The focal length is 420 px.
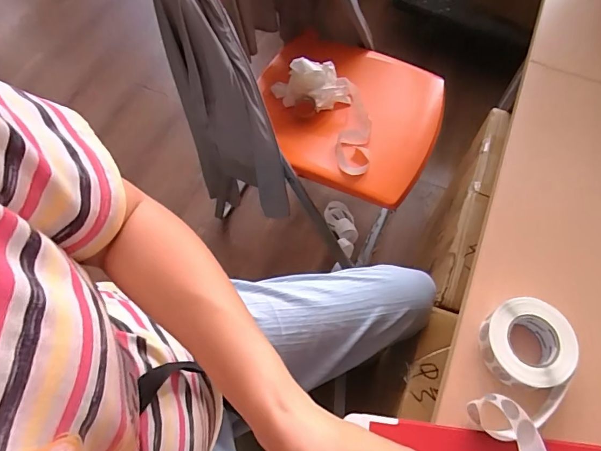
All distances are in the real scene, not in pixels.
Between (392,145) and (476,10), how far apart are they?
2.842 feet

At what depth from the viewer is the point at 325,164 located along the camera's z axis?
83.5 cm

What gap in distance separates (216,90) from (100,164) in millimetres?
376

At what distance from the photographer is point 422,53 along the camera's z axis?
1538 millimetres

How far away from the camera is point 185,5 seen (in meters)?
0.552

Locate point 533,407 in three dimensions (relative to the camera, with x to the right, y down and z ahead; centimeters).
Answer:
(20.0, 15.6, 34.5)

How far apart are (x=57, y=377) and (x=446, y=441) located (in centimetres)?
27.7

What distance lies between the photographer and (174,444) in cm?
40.3

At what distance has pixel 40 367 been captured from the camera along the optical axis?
8.71 inches

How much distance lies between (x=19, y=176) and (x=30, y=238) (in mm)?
38

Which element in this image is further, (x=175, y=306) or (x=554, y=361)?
(x=554, y=361)

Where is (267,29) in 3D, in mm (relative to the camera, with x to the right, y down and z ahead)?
(-75, -459, 988)

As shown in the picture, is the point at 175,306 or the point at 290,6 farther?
the point at 290,6

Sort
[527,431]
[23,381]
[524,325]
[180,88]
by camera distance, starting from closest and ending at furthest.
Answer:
[23,381] < [527,431] < [524,325] < [180,88]

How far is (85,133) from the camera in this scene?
13.04 inches

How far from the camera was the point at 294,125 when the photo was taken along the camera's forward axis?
883 millimetres

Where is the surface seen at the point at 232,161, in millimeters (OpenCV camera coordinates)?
(-131, -125, 825)

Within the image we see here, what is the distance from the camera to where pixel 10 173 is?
9.65 inches

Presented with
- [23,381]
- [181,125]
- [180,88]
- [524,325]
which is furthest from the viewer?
[181,125]

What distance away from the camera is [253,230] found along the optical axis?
1310 mm

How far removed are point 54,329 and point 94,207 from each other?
3.67 inches

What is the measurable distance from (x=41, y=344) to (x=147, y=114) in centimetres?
144.0
